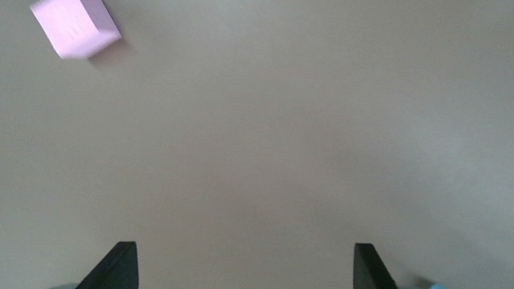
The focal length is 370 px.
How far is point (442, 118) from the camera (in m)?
0.481
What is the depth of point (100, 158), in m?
0.526
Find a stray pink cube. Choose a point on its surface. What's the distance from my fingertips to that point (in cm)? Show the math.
Where the fingertips would meet: at (245, 264), depth ~ 16.4 cm
Stray pink cube: at (75, 20), depth ~ 43.6 cm
Ahead = object depth - fingertip depth = 43.6 - 16.4 = 27.2 cm
Right of the fingertips ~ -22.0 cm
Down from the fingertips ~ -18.7 cm
Distance = sqrt(ahead**2 + right**2 + down**2) = sqrt(27.2**2 + (-22.0)**2 + (-18.7)**2) = 39.7 cm
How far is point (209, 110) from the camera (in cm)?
50.2
